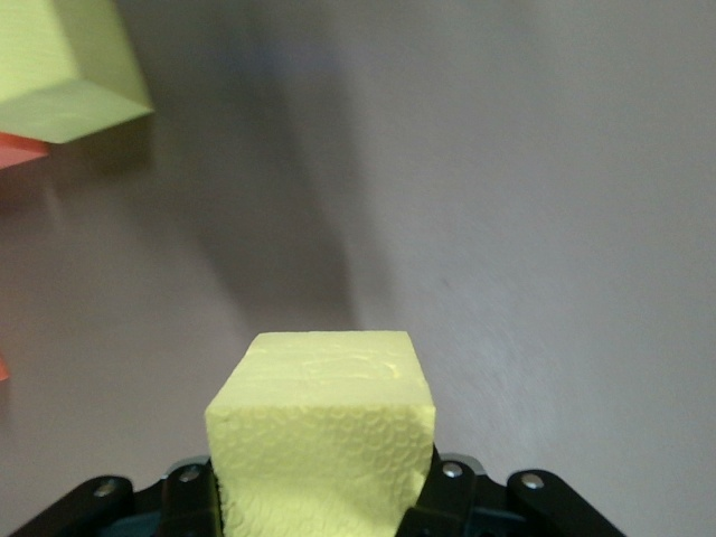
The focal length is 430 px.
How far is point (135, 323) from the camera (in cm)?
25.8
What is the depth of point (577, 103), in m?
0.233
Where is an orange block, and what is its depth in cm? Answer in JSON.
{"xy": [18, 150], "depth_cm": 23.3}
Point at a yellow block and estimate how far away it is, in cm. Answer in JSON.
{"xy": [321, 420], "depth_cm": 10.7}
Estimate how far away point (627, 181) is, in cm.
23.8
